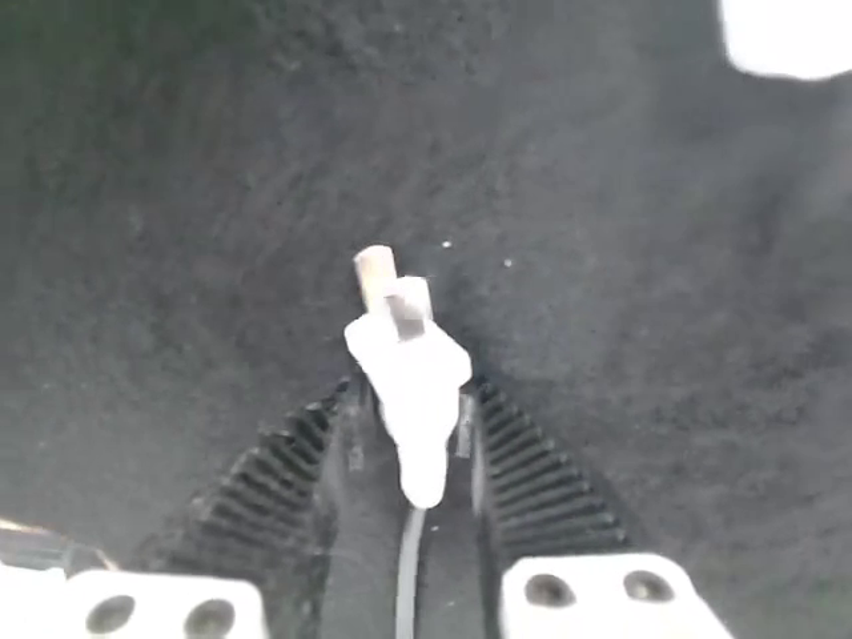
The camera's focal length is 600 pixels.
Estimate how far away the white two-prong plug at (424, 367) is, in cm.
10.8
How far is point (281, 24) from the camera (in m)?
0.09
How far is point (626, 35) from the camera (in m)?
0.09
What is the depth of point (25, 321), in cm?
11.4
